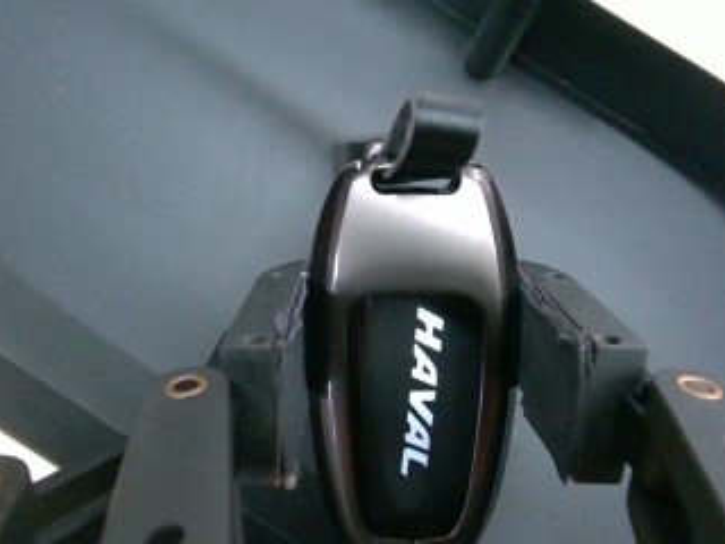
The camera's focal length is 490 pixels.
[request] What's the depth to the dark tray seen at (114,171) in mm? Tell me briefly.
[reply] About 138 mm.
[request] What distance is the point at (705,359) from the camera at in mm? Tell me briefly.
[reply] Close to 142 mm.
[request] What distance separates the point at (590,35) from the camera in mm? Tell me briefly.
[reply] Somewhere near 132 mm.
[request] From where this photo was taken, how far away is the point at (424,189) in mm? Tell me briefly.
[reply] It's 92 mm away.
